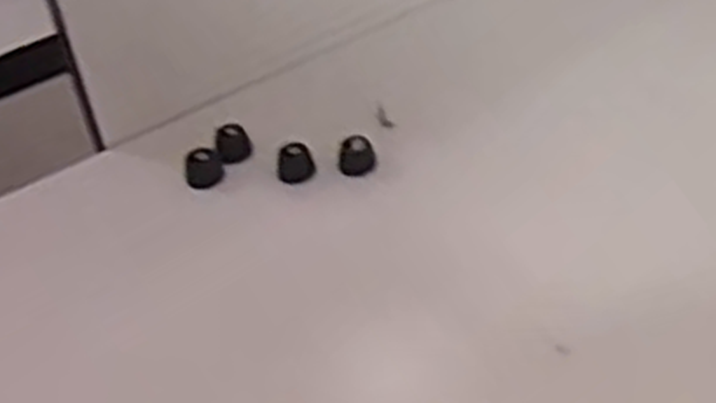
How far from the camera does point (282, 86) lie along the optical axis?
0.625 metres

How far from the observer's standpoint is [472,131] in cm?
54.5

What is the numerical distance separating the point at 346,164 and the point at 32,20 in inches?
8.59

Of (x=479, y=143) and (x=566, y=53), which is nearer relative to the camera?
(x=479, y=143)

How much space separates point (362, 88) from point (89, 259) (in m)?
0.194

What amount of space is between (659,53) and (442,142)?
0.567ft

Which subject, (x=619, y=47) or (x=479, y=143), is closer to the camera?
(x=479, y=143)

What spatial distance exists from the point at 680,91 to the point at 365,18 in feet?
0.604

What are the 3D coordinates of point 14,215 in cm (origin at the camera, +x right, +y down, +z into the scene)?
(-16.4, 0.8, 54.7)

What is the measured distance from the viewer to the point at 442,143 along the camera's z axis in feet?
1.786

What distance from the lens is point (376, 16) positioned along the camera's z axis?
2.098 ft

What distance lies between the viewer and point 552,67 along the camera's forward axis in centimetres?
58.5

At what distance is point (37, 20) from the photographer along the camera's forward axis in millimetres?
641

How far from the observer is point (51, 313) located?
0.568 meters

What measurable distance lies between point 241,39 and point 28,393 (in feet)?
0.710

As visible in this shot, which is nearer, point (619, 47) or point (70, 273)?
point (70, 273)

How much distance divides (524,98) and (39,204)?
24.6 cm

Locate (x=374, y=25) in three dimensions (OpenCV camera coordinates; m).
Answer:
(0.011, -0.101, 0.641)

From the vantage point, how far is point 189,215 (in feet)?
1.810

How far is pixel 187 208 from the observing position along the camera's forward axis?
1.802 feet

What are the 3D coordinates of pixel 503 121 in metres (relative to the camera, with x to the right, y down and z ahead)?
(0.074, -0.040, 0.550)
